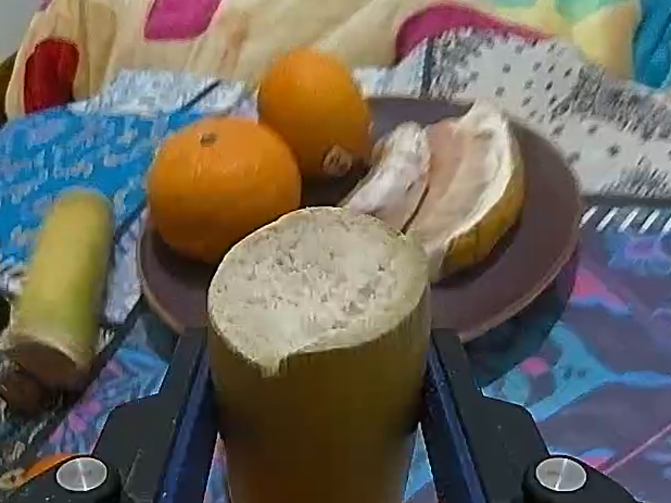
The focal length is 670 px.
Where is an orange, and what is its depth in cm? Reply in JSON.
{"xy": [226, 178], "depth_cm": 26.8}
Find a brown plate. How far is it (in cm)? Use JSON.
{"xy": [492, 291], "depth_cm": 24.6}
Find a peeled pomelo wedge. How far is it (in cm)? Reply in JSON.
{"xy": [473, 198], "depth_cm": 26.9}
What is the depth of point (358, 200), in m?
0.269
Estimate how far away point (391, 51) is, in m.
0.532
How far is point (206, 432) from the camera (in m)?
0.098
